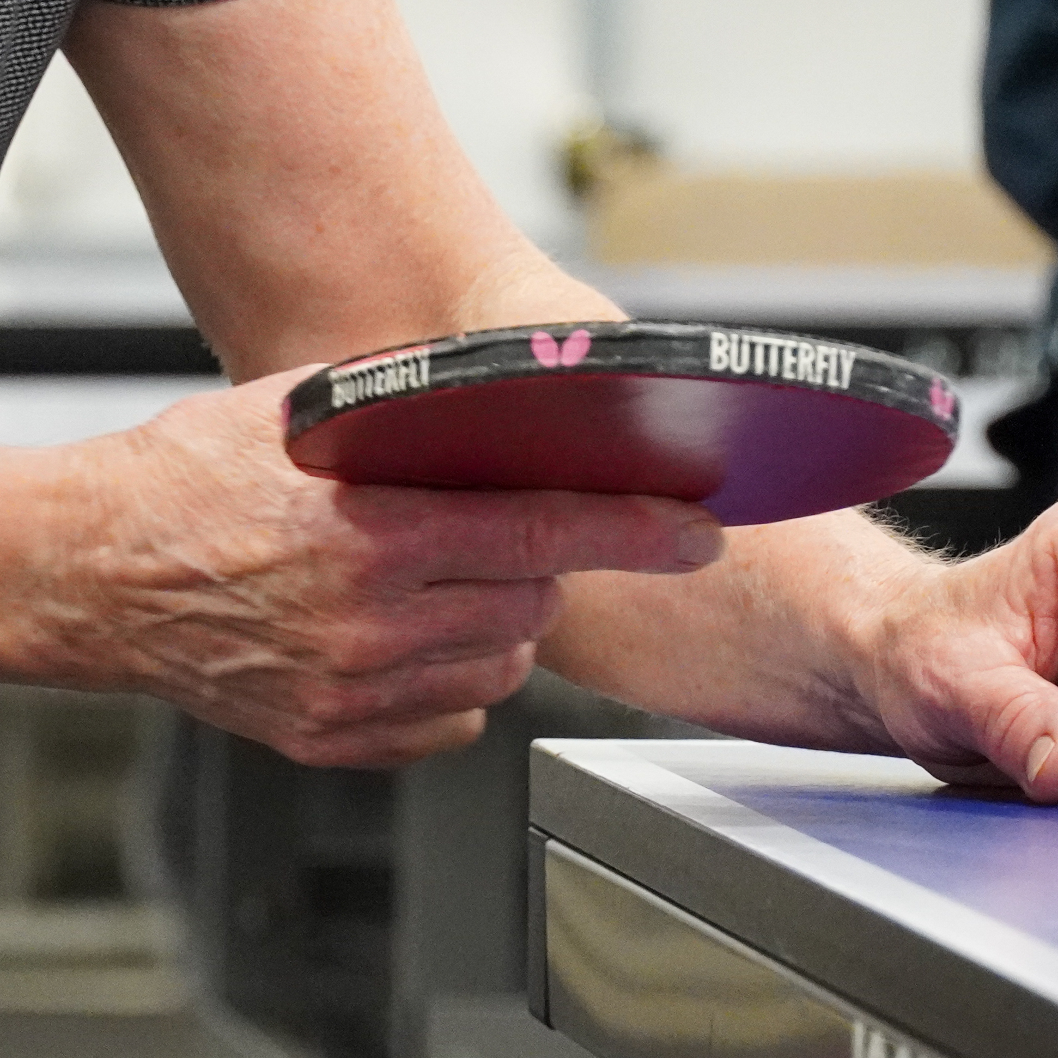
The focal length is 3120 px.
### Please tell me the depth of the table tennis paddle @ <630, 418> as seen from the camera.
Its depth is about 0.692 metres.

